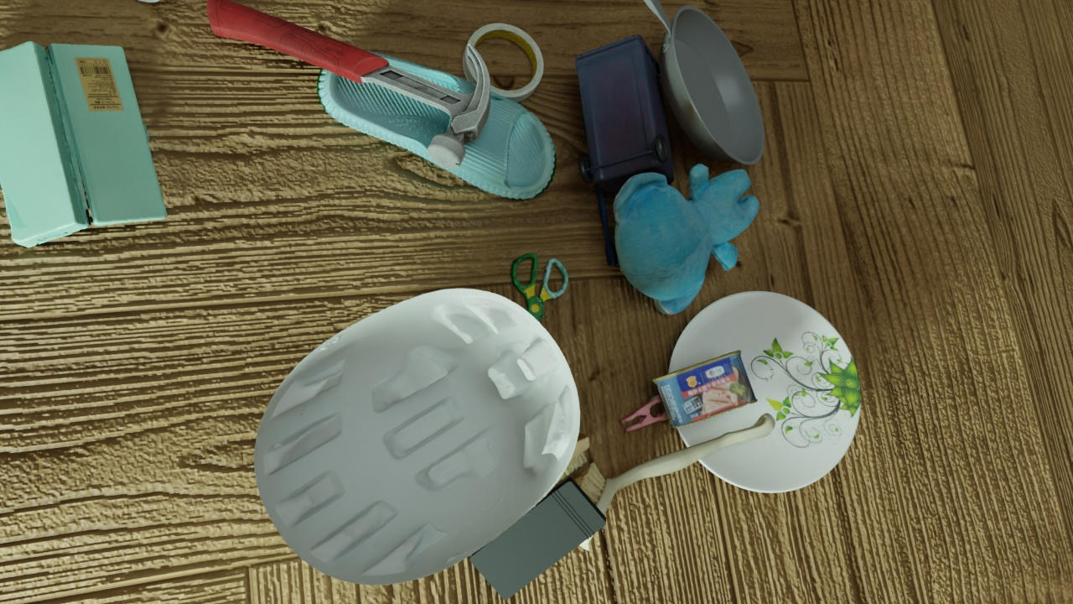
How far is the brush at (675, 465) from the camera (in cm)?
81.8
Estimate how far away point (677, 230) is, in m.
0.815
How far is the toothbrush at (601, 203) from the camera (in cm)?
90.3
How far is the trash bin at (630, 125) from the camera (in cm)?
87.0
